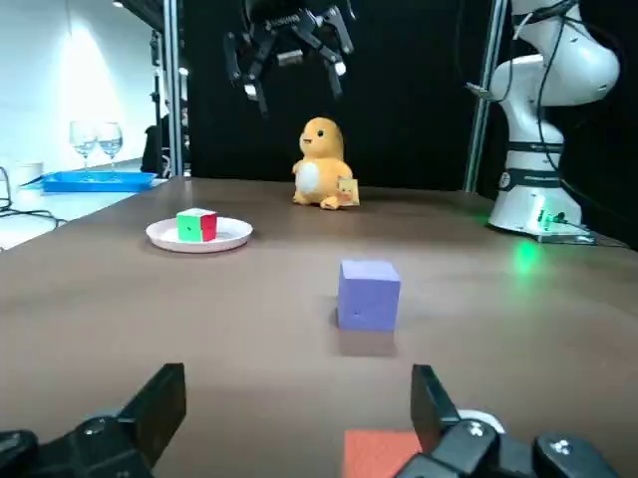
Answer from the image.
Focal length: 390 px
Operator: Is the point at (455, 114) nearer than 70 cm to the camera or not? Return a boolean.
Robot: false
Operator: Please verify whether the lens is less than 120 cm from the point at (559, 20). Return a boolean.
Robot: true
Operator: From the camera's viewpoint, is the point at (77, 407) closer in than the point at (363, 62)? Return a boolean.
Robot: true
Operator: Report the depth difference of the point at (598, 402) with respect to the point at (331, 446).
Robot: Estimated 6 cm.
